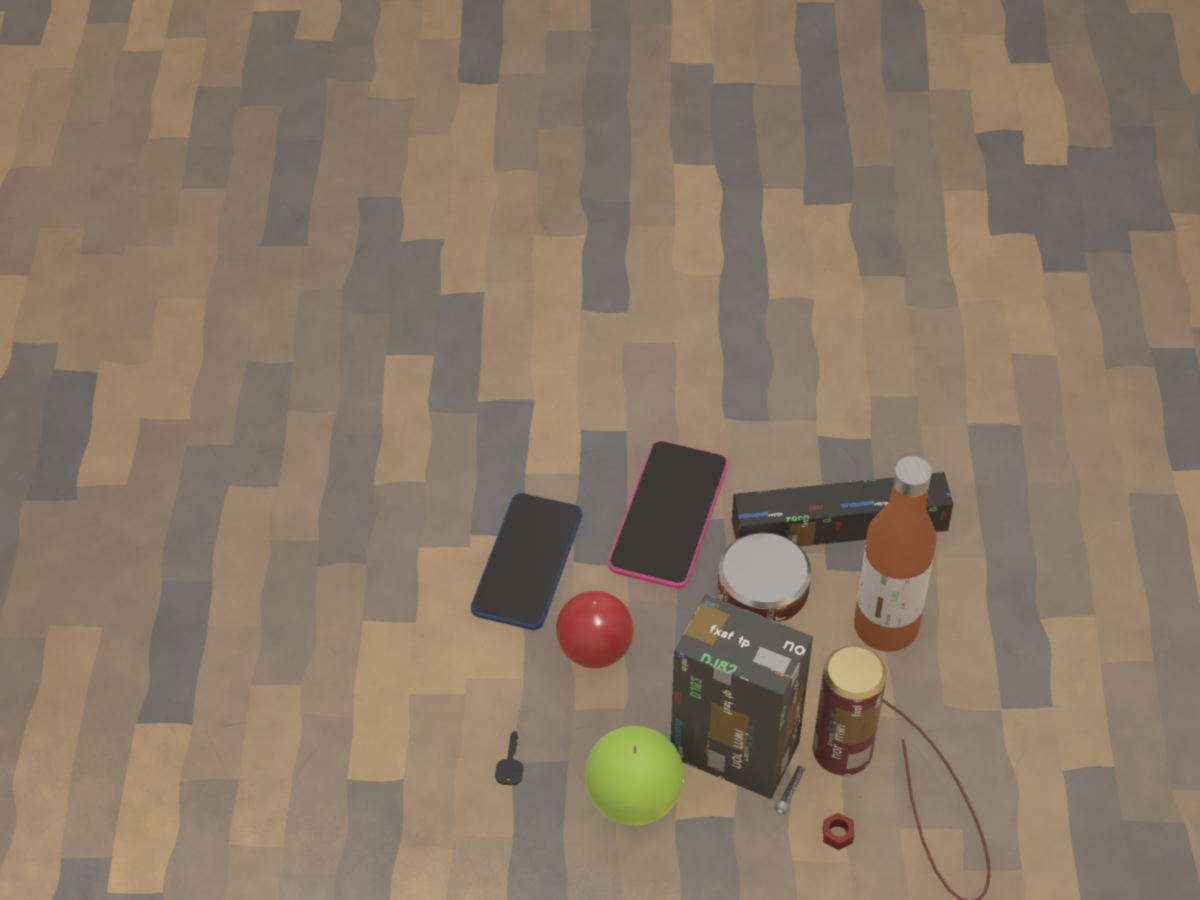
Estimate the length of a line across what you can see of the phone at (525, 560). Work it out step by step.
Physical size ≈ 7.0 cm
Opposite edges: (492, 548), (561, 573)
Size in pixels = √((561 − 492)² + (573 − 548)²) = 73 px
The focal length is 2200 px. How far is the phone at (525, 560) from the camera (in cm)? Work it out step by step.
Distance from the camera = focal length × physical size / size in pixels = 2200 × 7.0 / 73 = 211.0 cm
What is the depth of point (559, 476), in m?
2.125
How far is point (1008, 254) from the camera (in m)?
2.303
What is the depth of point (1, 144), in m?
2.412
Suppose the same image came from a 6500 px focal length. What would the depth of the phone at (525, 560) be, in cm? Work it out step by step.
Distance from the camera = focal length × physical size / size in pixels = 6500 × 7.0 / 73 = 623.3 cm
